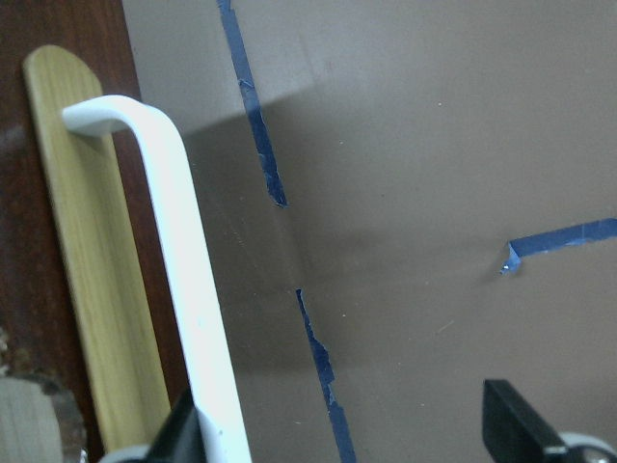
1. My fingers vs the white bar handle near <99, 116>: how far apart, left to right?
Left 8.2 cm.
